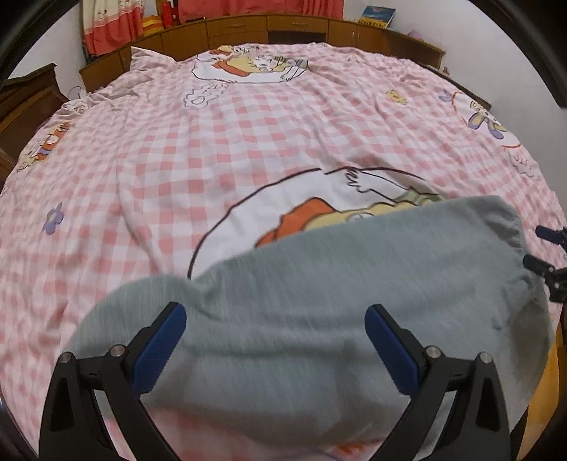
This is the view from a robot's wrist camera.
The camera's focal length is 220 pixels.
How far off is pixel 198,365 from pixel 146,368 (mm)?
85
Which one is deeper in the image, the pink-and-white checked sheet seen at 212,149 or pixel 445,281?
pink-and-white checked sheet seen at 212,149
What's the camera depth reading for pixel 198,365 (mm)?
136
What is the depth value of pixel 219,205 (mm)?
221
